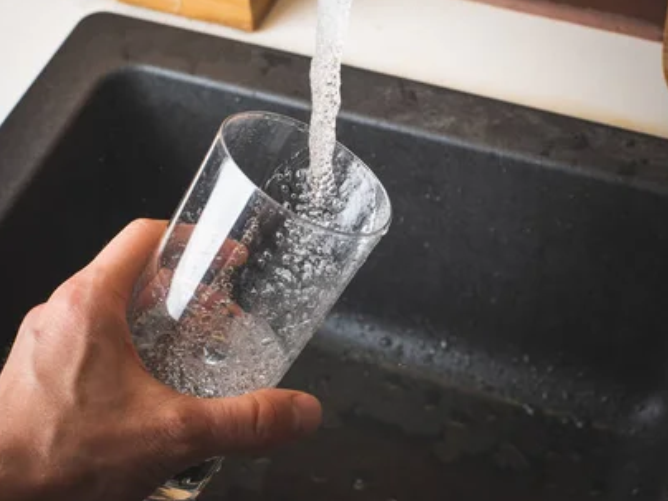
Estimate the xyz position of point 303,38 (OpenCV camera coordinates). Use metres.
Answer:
(-0.02, -0.16, 0.99)

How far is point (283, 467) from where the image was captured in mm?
925

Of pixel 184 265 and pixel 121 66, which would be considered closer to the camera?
pixel 184 265

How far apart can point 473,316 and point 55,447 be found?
41 centimetres

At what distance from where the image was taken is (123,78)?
0.96m

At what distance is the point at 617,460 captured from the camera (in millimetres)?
923

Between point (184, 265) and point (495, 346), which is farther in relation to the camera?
point (495, 346)

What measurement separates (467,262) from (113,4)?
0.35 meters

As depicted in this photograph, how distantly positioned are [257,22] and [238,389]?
15.2 inches

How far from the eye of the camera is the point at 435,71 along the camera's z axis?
96 centimetres

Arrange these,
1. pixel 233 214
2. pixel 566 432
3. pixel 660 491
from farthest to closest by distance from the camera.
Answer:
pixel 566 432
pixel 660 491
pixel 233 214

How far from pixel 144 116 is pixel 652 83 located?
1.27ft

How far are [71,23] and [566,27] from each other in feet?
1.28

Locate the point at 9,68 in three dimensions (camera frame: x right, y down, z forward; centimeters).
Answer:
(-25, -14, 98)

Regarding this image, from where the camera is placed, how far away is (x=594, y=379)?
960 millimetres

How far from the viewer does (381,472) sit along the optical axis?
92cm

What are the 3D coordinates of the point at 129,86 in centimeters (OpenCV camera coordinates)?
(-16, -13, 97)

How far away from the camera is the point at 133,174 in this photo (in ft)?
3.29

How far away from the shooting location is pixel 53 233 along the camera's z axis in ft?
3.03

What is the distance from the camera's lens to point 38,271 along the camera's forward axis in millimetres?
911

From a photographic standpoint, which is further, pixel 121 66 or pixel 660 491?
pixel 121 66

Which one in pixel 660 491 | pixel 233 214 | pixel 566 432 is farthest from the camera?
pixel 566 432

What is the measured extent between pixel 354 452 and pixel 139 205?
0.86ft
